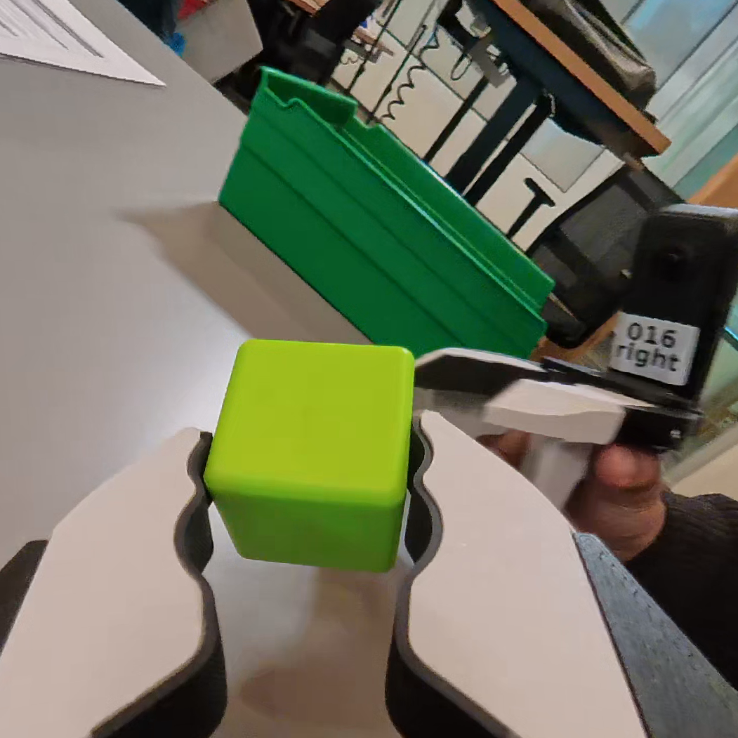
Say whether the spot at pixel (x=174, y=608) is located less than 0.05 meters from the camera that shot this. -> Nope.
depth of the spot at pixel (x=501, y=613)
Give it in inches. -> 3.0
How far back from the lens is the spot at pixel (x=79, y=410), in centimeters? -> 22.8
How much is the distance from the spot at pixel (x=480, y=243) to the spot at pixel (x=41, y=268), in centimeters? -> 45.2
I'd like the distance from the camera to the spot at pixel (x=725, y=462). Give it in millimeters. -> 3609
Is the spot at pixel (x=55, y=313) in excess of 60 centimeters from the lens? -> Nope.
